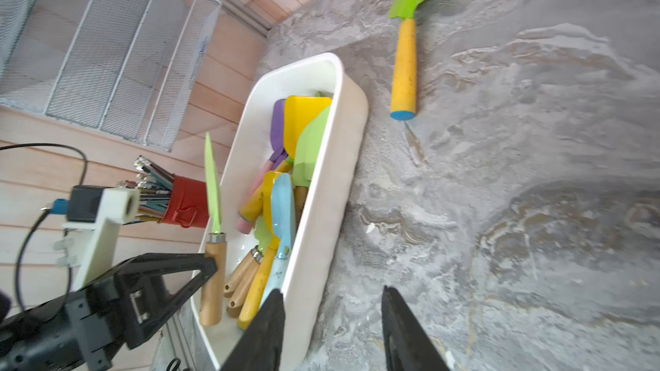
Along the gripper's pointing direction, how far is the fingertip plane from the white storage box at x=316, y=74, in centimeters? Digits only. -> 28.3
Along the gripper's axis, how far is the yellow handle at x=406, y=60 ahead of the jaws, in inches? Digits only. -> 8.4
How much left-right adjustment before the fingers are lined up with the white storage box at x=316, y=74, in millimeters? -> left 28
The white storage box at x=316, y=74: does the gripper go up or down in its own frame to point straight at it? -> up
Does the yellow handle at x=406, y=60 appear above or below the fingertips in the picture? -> above
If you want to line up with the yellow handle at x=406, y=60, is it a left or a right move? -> right
